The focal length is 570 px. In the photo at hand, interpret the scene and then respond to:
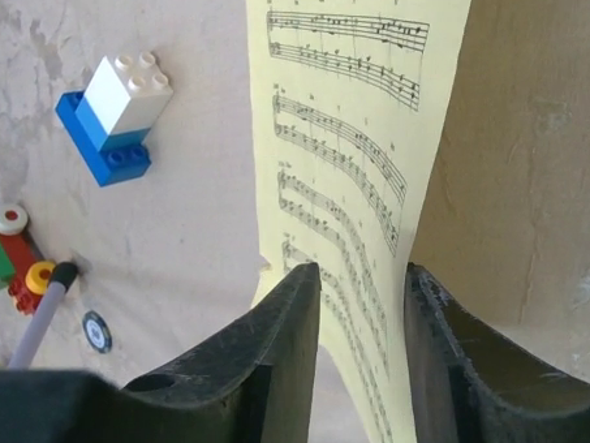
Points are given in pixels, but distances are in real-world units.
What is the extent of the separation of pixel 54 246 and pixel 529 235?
43.7cm

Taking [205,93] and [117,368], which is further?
[117,368]

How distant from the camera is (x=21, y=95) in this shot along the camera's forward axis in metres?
0.493

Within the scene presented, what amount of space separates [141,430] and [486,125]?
218 millimetres

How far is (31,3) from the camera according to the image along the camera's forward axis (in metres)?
0.443

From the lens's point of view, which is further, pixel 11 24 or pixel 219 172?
pixel 11 24

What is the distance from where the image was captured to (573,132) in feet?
0.686

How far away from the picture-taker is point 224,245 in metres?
0.373

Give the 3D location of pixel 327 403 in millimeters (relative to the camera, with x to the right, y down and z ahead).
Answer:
(21, 112, 351)

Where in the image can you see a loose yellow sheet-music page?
[361, 82]

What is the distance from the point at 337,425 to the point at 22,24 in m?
0.382

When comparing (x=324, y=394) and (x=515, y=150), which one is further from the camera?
(x=324, y=394)

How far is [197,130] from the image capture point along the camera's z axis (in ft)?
1.174

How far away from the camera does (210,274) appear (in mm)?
393

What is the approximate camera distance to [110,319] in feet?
1.660

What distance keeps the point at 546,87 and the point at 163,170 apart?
0.261m

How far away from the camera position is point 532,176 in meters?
0.225

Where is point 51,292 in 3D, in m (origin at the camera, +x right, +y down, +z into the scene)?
(-0.199, 0.058, 0.495)
